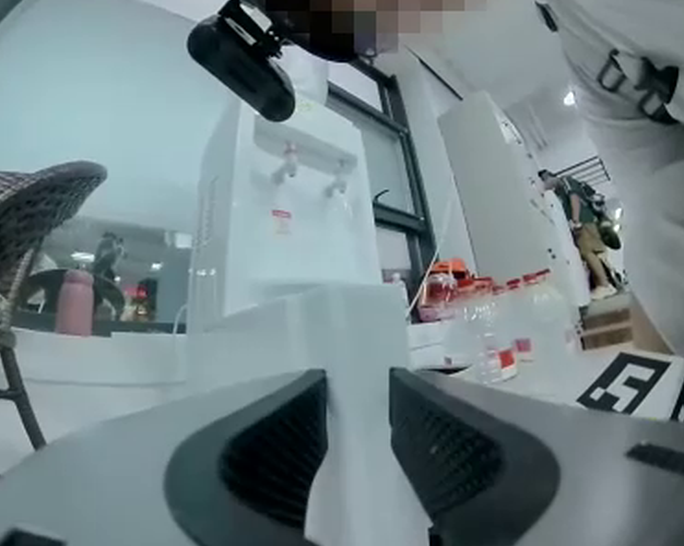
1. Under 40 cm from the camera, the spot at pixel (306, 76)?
nope
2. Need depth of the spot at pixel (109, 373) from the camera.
47.8 cm
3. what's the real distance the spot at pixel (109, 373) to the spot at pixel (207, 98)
115.1 cm
